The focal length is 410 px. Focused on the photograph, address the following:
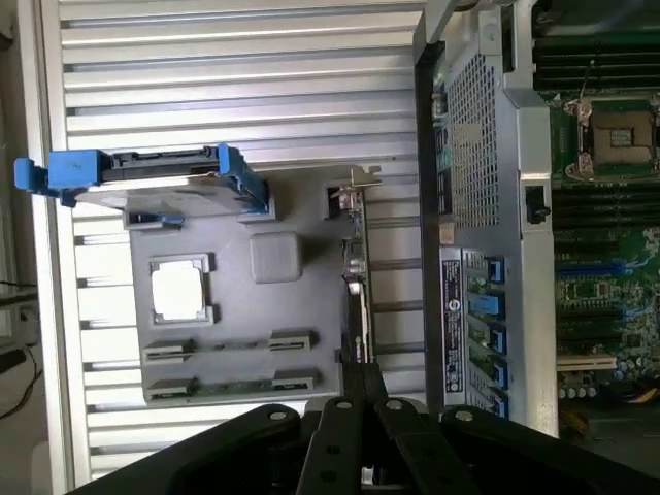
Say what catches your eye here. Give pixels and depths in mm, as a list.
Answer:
- ram [233, 386]: 362 mm

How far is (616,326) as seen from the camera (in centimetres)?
36.1

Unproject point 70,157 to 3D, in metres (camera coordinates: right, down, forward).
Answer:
(-0.139, -0.051, 0.215)

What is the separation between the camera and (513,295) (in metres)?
0.219

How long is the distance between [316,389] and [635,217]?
0.325 metres

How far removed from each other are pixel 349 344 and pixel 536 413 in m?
0.136

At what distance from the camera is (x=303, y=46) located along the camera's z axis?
379 mm

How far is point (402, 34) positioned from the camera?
14.88 inches

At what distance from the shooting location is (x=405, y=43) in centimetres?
37.8

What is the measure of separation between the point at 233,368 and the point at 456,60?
0.316 metres

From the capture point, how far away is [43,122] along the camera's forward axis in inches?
14.93

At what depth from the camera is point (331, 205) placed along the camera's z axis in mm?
338

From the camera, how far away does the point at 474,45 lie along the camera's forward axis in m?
0.259

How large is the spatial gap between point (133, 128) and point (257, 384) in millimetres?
264

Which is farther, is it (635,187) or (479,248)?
(635,187)

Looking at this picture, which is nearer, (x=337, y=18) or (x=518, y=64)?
(x=518, y=64)

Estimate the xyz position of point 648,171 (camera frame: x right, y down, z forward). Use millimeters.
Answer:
(283, -71, 356)

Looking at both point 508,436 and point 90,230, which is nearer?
point 508,436
